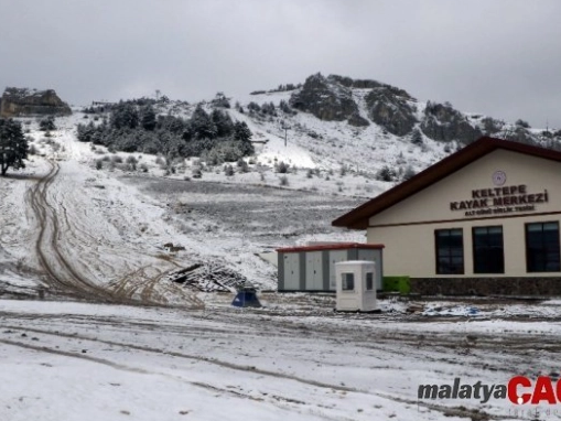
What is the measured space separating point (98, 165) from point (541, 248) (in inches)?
2256

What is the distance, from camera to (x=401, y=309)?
26736mm

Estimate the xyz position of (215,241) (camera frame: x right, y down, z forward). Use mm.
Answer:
(-4515, 2179, 45000)

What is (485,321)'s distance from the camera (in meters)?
20.6

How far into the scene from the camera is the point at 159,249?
4303 cm

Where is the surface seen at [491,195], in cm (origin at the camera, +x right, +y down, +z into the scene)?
(1013, -72, 3160)

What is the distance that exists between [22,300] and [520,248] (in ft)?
72.5

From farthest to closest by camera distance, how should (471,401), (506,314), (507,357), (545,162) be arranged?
(545,162) > (506,314) > (507,357) > (471,401)

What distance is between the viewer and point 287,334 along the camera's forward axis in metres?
16.4

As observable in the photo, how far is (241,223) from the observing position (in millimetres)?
50318

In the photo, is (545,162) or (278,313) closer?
(278,313)

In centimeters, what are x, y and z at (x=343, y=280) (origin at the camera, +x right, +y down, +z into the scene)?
(245, 273, 2549)

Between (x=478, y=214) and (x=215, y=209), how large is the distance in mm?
26861

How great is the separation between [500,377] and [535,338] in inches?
249

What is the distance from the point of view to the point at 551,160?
96.8 ft

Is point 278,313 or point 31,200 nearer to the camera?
point 278,313

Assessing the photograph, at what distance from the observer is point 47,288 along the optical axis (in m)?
32.0

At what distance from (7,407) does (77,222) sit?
1711 inches

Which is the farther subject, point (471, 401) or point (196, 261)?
point (196, 261)

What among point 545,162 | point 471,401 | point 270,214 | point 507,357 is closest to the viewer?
point 471,401

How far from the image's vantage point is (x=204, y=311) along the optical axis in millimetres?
24652

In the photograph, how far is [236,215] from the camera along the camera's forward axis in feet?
172

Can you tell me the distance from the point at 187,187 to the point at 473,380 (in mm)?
54525
